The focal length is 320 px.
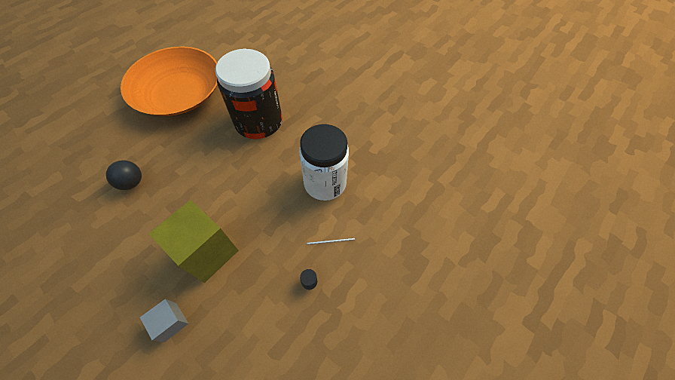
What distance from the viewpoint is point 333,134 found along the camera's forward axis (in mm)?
398

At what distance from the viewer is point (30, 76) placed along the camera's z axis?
0.58 metres

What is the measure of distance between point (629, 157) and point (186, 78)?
29.90 inches

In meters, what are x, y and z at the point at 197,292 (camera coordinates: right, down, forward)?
(-0.177, 0.129, 0.404)

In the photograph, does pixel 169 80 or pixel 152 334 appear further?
pixel 169 80

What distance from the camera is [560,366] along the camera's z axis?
1.218 feet

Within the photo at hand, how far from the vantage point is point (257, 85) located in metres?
0.43

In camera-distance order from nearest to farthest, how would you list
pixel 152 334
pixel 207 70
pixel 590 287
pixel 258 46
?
pixel 152 334
pixel 590 287
pixel 207 70
pixel 258 46

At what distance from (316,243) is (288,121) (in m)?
0.22

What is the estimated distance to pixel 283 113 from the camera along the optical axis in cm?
54.8

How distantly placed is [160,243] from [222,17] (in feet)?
1.73

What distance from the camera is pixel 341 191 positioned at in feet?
1.52

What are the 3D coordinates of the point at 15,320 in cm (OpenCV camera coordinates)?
(-38.7, 15.7, 38.5)

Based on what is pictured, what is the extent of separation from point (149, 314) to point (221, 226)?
0.13m

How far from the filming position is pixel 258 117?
1.553 feet

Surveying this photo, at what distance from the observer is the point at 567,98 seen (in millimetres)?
576

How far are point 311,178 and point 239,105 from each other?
149 millimetres

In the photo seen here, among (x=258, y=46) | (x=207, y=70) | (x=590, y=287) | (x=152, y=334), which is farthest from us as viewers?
(x=258, y=46)

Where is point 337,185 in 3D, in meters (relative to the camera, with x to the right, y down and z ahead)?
(-0.001, -0.006, 0.435)

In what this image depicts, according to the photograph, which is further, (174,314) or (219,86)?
(219,86)

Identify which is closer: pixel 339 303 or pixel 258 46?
pixel 339 303

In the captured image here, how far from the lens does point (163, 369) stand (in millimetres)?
363

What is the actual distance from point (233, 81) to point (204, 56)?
0.658 ft
